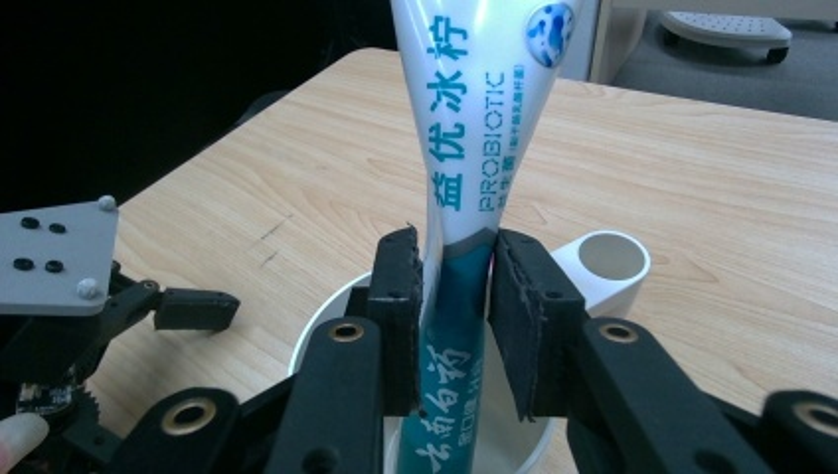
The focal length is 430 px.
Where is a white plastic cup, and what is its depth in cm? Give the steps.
Location: (603, 261)
Endpoints: (587, 234), (631, 304)
Size in the image = √((631 - 587)² + (304 - 234)²) = 83 px
Actual size ≈ 2.5 cm
Distance from the camera = focal length · actual size / size in the image = 430 · 2.5 / 83 = 13.0 cm
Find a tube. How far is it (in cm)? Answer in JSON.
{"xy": [485, 46], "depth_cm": 7.6}
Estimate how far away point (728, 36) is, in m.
1.43
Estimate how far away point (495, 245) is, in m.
0.10
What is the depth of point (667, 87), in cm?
142.2
